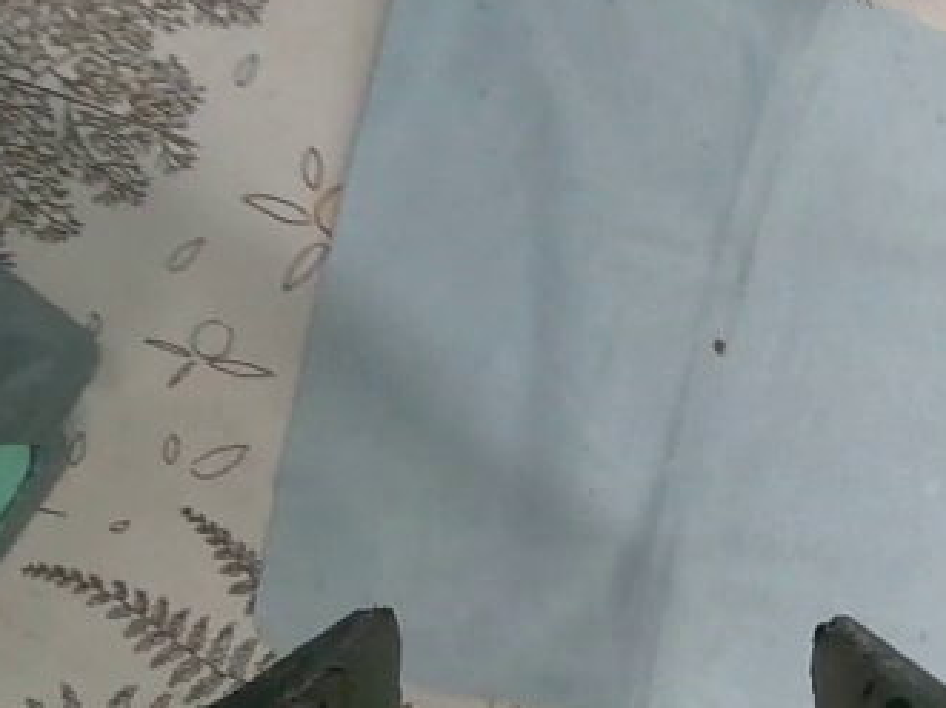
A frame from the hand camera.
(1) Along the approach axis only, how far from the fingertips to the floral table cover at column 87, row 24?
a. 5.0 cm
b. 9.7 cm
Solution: b
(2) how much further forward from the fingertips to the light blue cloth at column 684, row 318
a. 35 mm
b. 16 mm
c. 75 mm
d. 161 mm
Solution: c
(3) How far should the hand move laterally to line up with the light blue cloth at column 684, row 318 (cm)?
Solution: Right by 1.4 cm
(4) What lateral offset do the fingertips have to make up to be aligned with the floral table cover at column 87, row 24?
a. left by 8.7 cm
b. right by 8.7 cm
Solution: a
